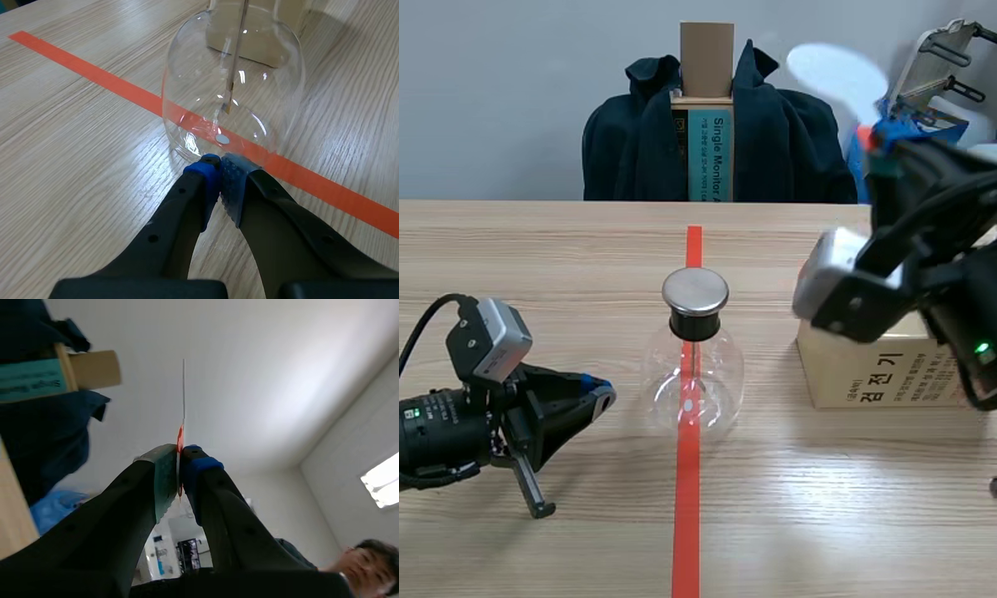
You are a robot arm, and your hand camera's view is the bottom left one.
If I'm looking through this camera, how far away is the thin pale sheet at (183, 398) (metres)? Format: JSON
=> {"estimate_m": 1.28}
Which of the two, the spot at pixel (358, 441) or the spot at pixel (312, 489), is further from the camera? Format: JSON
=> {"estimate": "spot at pixel (312, 489)"}
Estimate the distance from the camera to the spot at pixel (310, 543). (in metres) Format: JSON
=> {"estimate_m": 2.34}
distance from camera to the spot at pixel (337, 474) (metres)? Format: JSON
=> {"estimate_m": 2.05}
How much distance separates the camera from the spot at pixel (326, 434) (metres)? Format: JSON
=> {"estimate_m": 2.03}
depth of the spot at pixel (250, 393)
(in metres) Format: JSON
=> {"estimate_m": 1.38}
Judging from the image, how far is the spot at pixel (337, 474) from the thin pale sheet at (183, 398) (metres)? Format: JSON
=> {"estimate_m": 1.54}
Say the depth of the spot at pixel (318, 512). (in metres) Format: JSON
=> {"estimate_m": 2.46}
